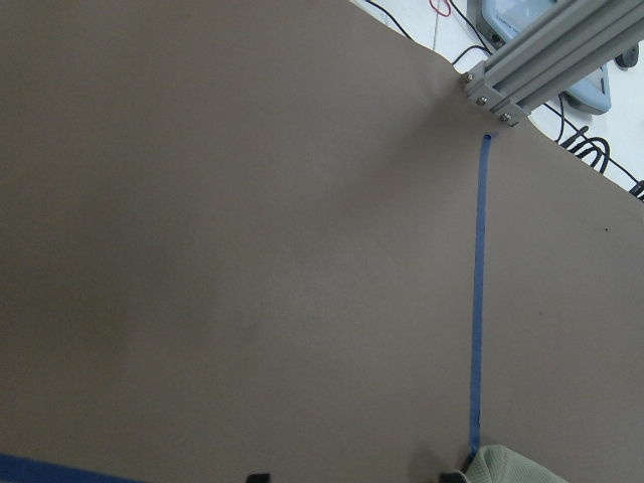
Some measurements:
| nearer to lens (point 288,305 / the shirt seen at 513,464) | point 288,305 |
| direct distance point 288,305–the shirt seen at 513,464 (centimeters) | 20.0 |
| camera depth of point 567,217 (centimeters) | 47.4 |
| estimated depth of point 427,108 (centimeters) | 41.6 |
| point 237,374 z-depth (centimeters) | 25.2 |
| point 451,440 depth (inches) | 12.1 |
